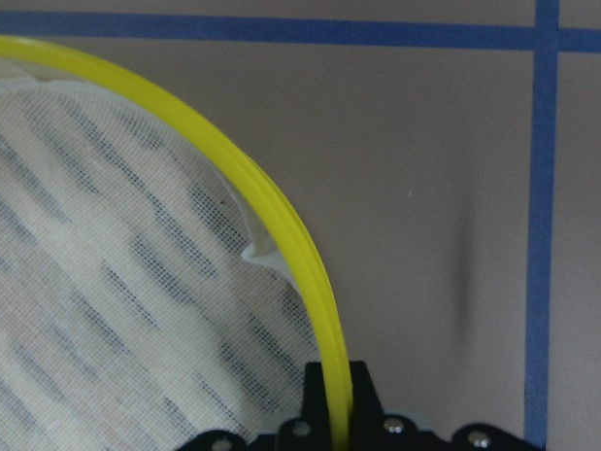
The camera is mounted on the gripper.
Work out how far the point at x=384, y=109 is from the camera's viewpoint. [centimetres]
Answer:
17.9 centimetres
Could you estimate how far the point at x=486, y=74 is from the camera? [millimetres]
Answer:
178 millimetres
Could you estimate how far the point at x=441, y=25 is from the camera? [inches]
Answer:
7.0 inches
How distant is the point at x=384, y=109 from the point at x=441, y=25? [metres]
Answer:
0.040 metres
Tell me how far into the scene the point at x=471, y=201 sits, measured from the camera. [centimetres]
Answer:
18.0 centimetres
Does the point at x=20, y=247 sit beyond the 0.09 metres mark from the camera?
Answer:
Yes
